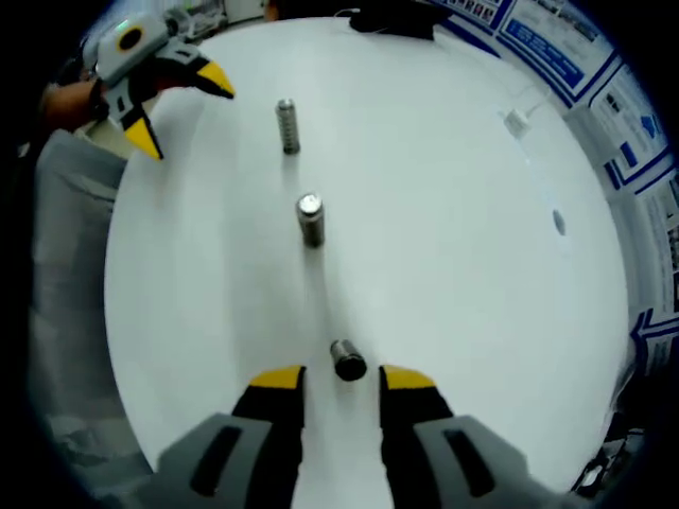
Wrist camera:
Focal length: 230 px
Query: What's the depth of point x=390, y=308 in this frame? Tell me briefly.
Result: About 16.1 cm.
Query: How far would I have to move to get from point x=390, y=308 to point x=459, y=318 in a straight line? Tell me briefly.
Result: That's roughly 6.3 cm.
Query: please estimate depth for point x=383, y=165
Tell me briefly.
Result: About 19.0 cm.
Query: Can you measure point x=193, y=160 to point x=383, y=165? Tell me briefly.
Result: roughly 19.3 cm
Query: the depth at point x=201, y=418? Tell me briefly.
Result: Around 12.2 cm.
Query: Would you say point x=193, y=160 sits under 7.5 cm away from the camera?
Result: no
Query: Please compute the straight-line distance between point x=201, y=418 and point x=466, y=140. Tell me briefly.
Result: My estimate is 40.0 cm.
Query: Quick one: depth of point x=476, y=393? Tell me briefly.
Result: Depth: 14.9 cm.
